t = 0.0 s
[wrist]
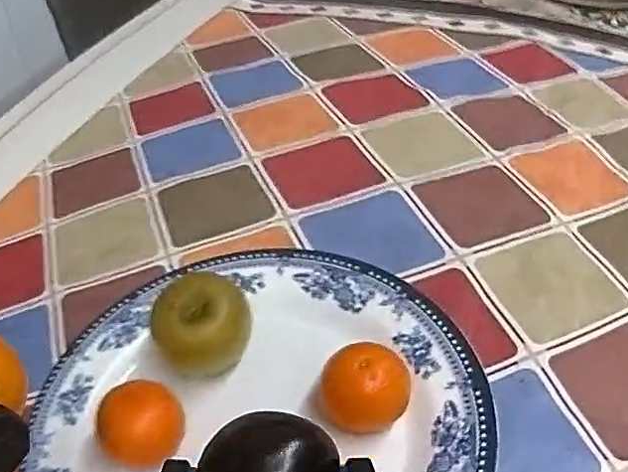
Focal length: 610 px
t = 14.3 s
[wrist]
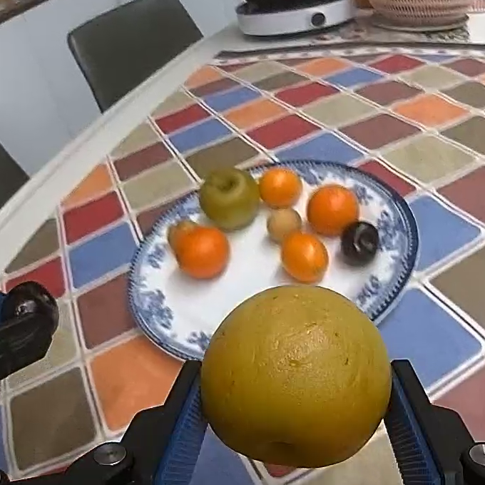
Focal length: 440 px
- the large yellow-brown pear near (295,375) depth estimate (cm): 9.6
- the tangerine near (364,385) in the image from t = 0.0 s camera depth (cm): 24.9
